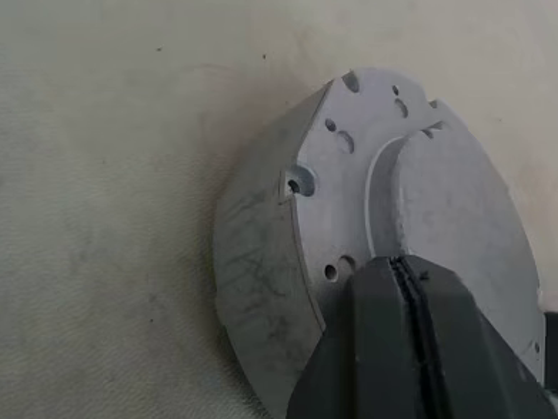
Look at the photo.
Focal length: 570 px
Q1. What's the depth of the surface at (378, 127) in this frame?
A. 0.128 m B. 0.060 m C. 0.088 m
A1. A.

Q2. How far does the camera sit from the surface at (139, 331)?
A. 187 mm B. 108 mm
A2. B.

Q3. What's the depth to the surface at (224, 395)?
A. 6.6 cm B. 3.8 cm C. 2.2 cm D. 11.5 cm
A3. D.

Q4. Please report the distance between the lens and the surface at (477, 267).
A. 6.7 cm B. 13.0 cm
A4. B.

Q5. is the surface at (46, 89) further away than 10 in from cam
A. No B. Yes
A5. A.

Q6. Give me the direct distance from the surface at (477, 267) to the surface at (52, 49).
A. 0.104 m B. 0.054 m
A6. A.

